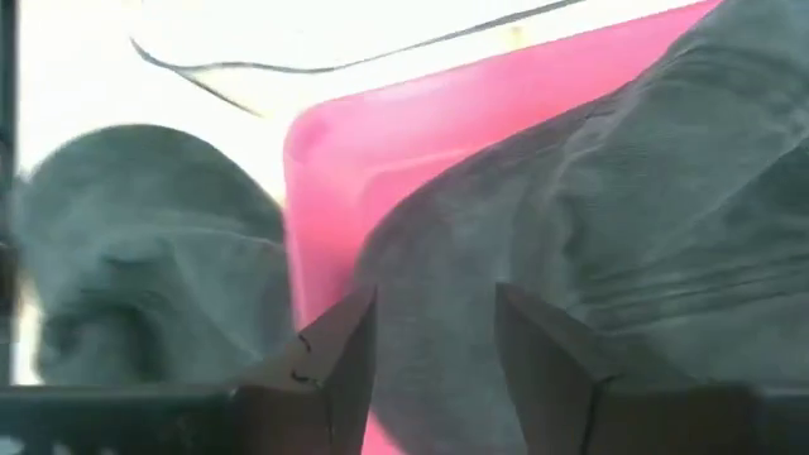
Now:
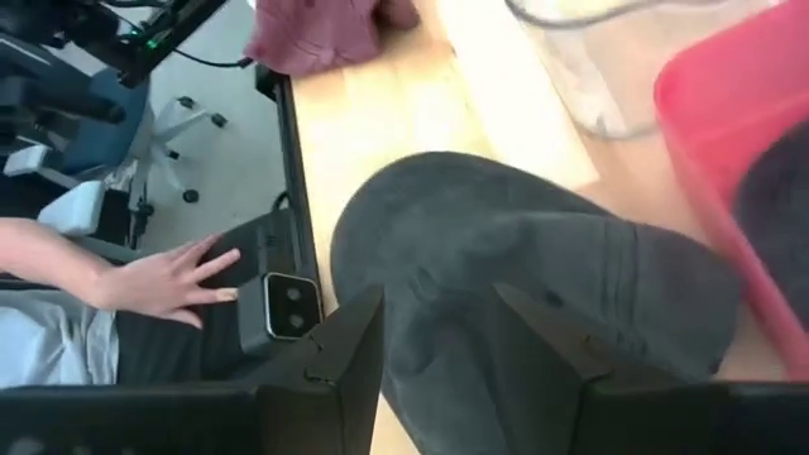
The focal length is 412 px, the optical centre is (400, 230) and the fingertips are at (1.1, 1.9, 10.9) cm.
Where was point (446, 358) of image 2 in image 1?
[96, 350]
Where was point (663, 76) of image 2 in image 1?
[299, 126]
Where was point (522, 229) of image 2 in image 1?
[162, 243]
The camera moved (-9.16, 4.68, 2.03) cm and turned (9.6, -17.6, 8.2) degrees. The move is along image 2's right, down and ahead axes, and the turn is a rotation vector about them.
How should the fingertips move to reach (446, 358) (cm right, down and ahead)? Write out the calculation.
Same point in image 1: (96, 350)
Lens distortion: small
With the camera's turn undone = (96, 350) rotated by (-9.6, 17.6, -8.2) degrees = (268, 436)
Disparity in x = 268 − 446 = -178 px
Pixels from centre = 268 − 400 = -132 px
Depth = (focal length × move right − pixels from centre × move ahead) / disparity = (412 × (-9.16) − (-132) × 2.03) / (-178) = (-3773.92 − (-267.96)) / (-178) = -3505.96 / (-178) = 19.7 cm
Right of the camera = (x − centre x) × depth / focal length = (446 − 400) × 19.7 / 412 = 2.2 cm
Down from the camera = (y − centre y) × depth / focal length = (358 − 230) × 19.7 / 412 = 6.1 cm
From the fingertips = (right, down, depth) − fingertips = (2.2, 6.1, 19.7) − (1.1, 1.9, 10.9) = (1.1, 4.2, 8.8) cm
Between the fingers? no
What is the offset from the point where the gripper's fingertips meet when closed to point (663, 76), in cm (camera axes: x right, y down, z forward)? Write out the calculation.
Same point in image 1: (299, 126)
Lens distortion: small
With the camera's turn undone = (299, 126) rotated by (-9.6, 17.6, -8.2) degrees = (420, 205)
Disparity in x = 420 − 663 = -243 px
Pixels from centre = 420 − 400 = 20 px
Depth = (focal length × move right − pixels from centre × move ahead) / disparity = (412 × (-9.16) − 20 × 2.03) / (-243) = (-3773.92 − 40.6) / (-243) = -3814.52 / (-243) = 15.7 cm
Right of the camera = (x − centre x) × depth / focal length = (663 − 400) × 15.7 / 412 = 10.0 cm
Down from the camera = (y − centre y) × depth / focal length = (76 − 230) × 15.7 / 412 = -5.9 cm
From the fingertips = (right, down, depth) − fingertips = (10.0, -5.9, 15.7) − (1.1, 1.9, 10.9) = (8.9, -7.8, 4.8) cm
Between the fingers? no
